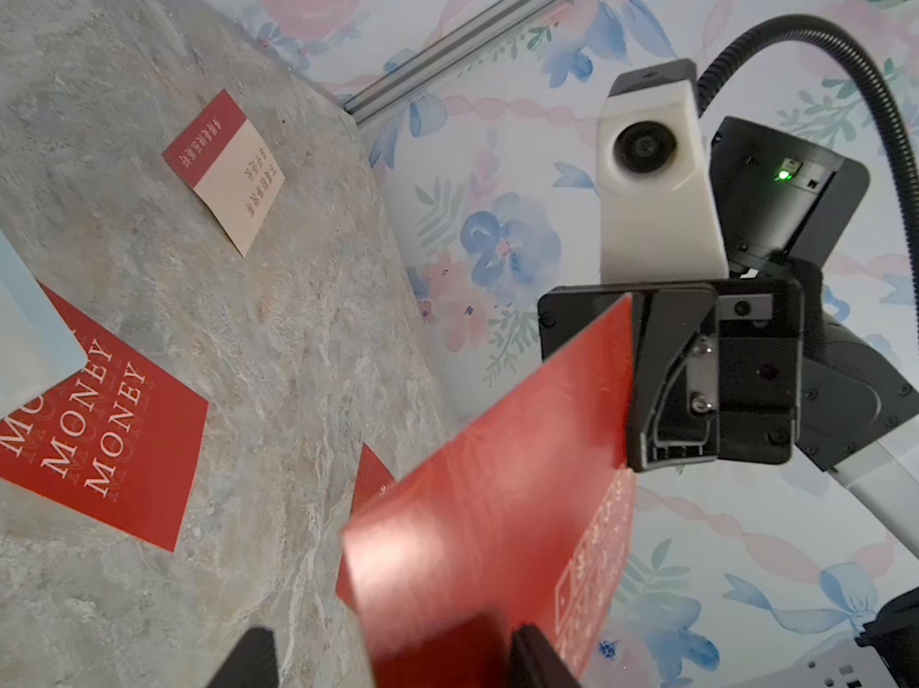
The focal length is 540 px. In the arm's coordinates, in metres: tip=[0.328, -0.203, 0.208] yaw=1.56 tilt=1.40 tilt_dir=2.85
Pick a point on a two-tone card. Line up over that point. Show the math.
Two-tone card: at (230, 171)
Where the gripper would land: (395, 644)
Offset right in the image ≈ 0.038 m (measured in the arm's xy plane; from this camera angle, the point appears left of the landing spot)
Offset up in the image ≈ 0.384 m
Image right, in the arm's axes = (cos(yaw), sin(yaw)) = (cos(1.56), sin(1.56)) = (0.011, 1.000)
Image up, in the arm's axes = (-sin(yaw), cos(yaw)) = (-1.000, 0.011)
Move = offset right × image right + offset up × image up = 0.038 × (0.011, 1.000) + 0.384 × (-1.000, 0.011) = (-0.384, 0.042) m
Target = tip + move = (0.328, -0.203) + (-0.384, 0.042) = (-0.056, -0.161) m
Distance to move = √((-0.384)² + 0.042²) = 0.386 m
Lined up already (within 0.02 m)? 0.386 ≥ 0.02, so no
